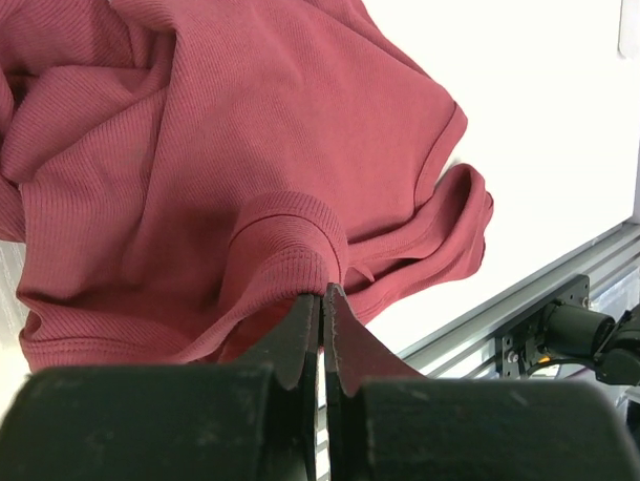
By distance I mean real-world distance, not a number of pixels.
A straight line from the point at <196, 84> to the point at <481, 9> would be 11.3 inches long.
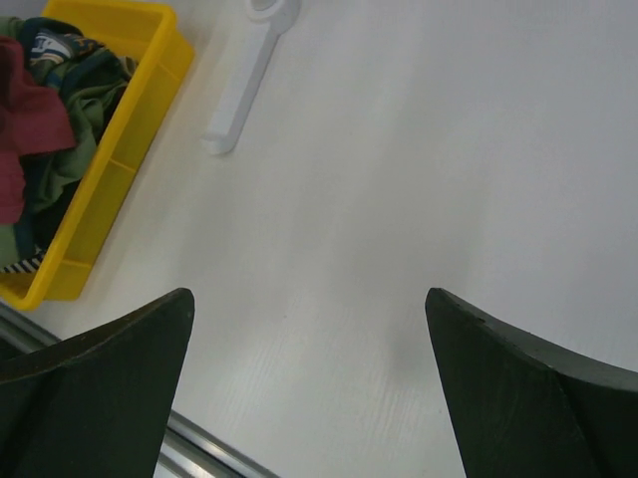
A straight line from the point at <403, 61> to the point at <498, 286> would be 9.1 inches long.
